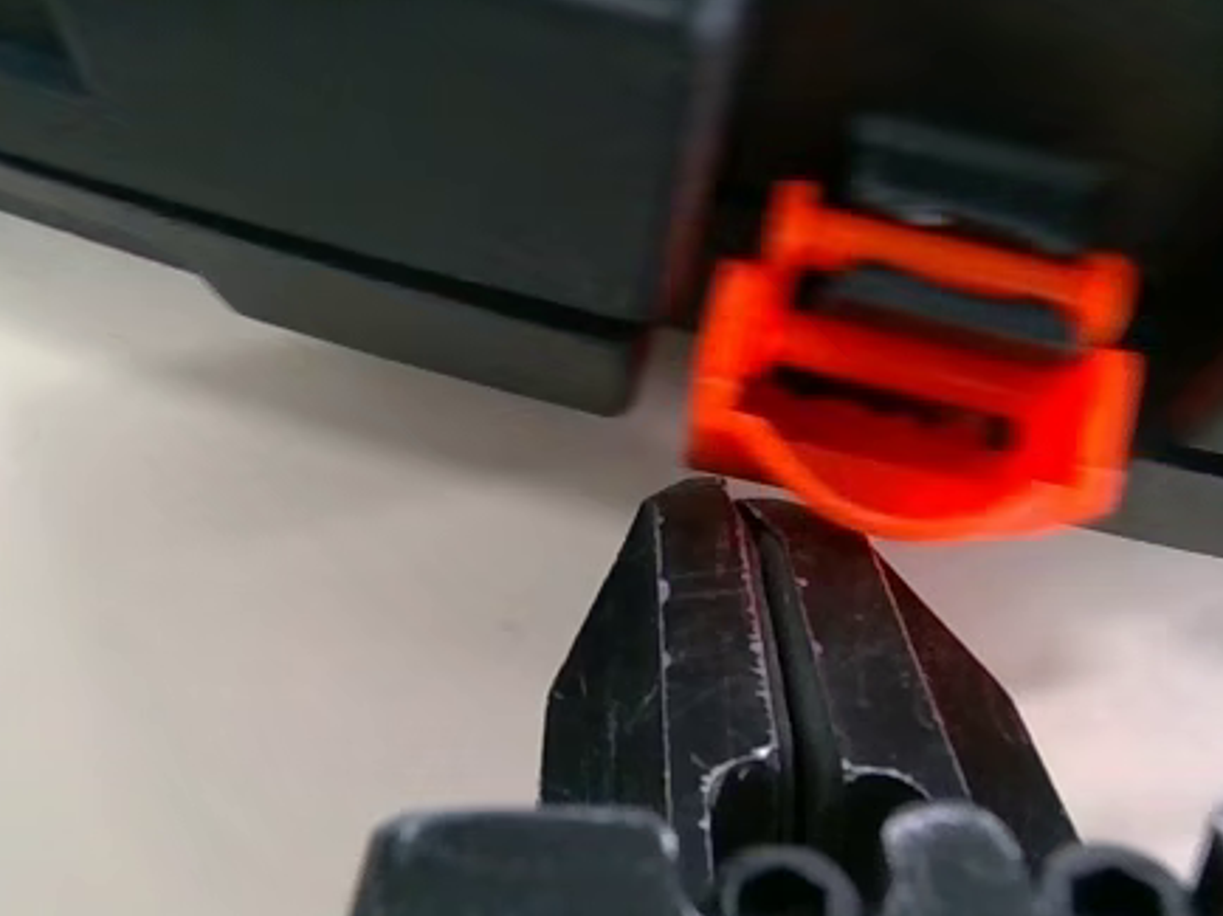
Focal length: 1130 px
The width of the orange latch is 0.028 m.
